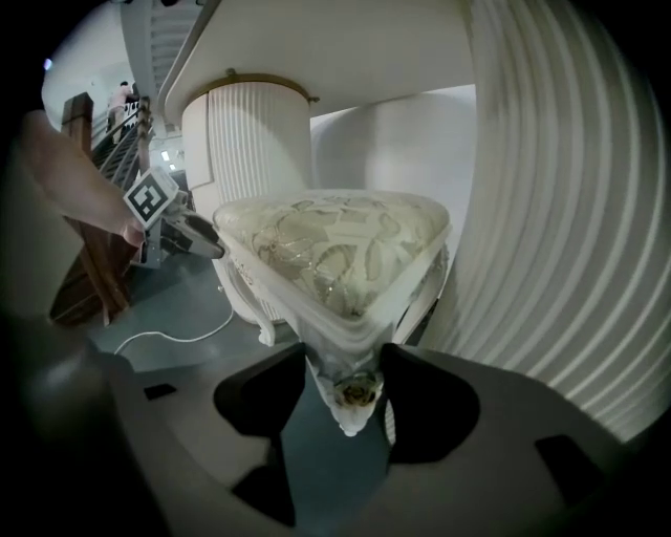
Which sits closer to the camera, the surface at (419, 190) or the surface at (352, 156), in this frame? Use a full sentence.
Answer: Comparing how far the surface at (419, 190) and the surface at (352, 156) are from the camera, the nearer is the surface at (419, 190).
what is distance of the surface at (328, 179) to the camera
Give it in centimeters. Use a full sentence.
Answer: The z-distance from the camera to the surface at (328, 179) is 61.8 cm.
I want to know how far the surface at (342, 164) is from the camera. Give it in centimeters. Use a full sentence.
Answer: The surface at (342, 164) is at a depth of 58.1 cm.
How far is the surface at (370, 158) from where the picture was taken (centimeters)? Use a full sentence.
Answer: Along the camera's viewing axis, the surface at (370, 158) is 50.1 cm out.
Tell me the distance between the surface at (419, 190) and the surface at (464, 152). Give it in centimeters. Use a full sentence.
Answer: The 3D distance between the surface at (419, 190) and the surface at (464, 152) comes to 17.1 cm.
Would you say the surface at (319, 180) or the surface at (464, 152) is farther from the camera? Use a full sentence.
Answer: Out of the surface at (319, 180) and the surface at (464, 152), the one further from the camera is the surface at (319, 180).
